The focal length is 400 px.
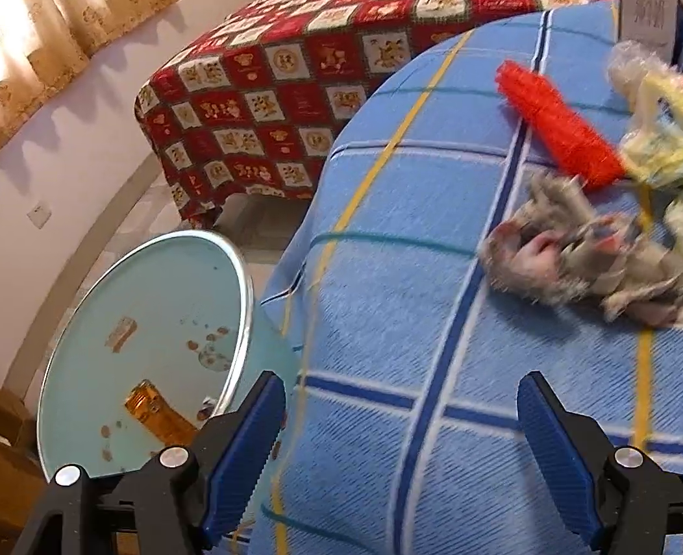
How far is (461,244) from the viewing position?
0.604 feet

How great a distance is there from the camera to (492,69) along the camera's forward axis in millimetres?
284

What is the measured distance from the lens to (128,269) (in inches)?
12.36

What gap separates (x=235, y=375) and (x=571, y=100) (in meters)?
0.29

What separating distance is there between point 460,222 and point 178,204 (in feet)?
3.63

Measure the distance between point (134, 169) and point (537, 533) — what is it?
203.2 centimetres

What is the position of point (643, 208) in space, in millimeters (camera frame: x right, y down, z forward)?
(160, -38, 168)

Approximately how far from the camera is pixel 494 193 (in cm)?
20.1

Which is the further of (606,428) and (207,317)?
(207,317)

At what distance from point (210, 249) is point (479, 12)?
20.29 inches

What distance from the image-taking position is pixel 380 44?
584 millimetres

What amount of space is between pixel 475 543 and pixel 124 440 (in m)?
0.33

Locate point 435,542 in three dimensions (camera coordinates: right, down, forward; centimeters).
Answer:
(3.0, 9.3, 11.5)

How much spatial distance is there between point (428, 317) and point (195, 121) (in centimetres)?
92.3

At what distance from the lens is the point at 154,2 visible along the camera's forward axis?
4.846ft

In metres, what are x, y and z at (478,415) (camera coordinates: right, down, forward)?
(0.048, 0.050, 0.132)

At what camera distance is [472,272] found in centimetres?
17.3

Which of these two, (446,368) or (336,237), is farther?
(336,237)

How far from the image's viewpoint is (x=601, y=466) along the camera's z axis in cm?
6.4

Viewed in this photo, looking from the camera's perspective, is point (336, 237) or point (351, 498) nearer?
point (351, 498)

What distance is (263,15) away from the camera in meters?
0.80

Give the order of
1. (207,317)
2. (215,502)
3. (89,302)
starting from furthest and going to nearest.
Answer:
(207,317), (89,302), (215,502)

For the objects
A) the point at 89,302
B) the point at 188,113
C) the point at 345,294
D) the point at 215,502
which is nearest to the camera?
the point at 215,502
